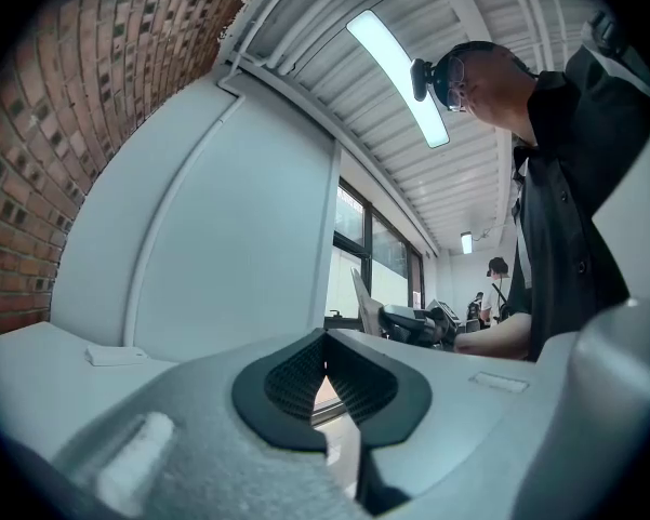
<question>How far back from the lens is the tilted flat panel at (362, 298)? A rough figure will do. Answer in a sentence.</question>
<answer>It's roughly 277 mm from the lens.</answer>
<question>Camera-to-point (422, 120) range? A rough figure will do. Tell me briefly.</question>
<answer>About 914 mm.</answer>
<question>Now find how far point (422, 120) is from the tilted flat panel at (362, 298). A rough figure will do. Answer in a sentence.</question>
<answer>The distance is about 1489 mm.</answer>
<question>distance camera point (427, 263)
A rough figure will do. Answer in a sentence.</question>
<answer>I'd say 3813 mm.</answer>
<question>Which has more distance from the camera: point (182, 177) or point (441, 150)? Answer in a sentence.</question>
<answer>That would be point (441, 150).</answer>
<question>What's the distance between point (273, 321) and point (332, 376)? A rough figure will do. Tell me briefly.</question>
<answer>Roughly 798 mm.</answer>
<question>Is it the case that point (310, 133) lies farther from the camera than point (332, 376)? Write 1 for yes and 0 for no.</question>
<answer>1</answer>
